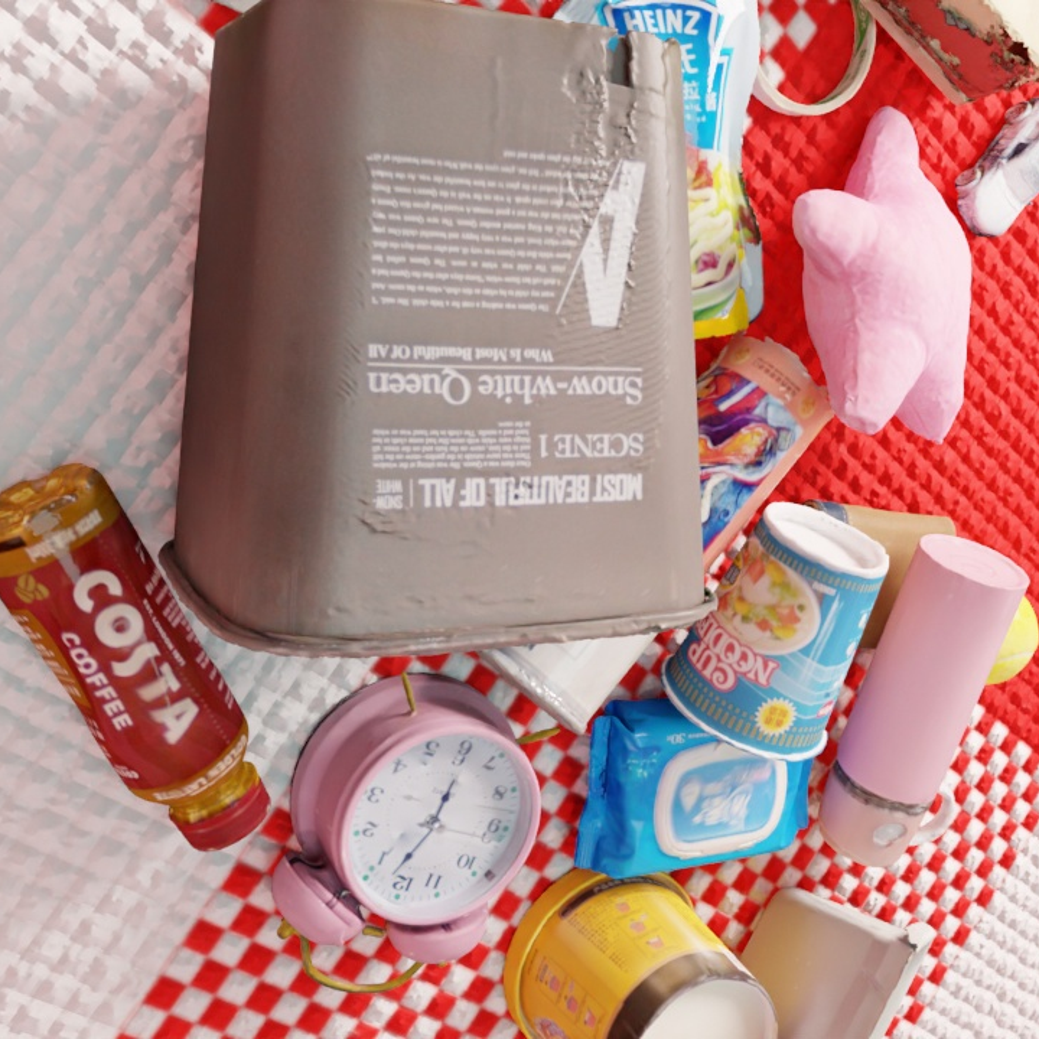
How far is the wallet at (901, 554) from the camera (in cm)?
78.2
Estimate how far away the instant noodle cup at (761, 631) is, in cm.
69.6
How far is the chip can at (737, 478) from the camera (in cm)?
67.5
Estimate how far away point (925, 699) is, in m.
0.746
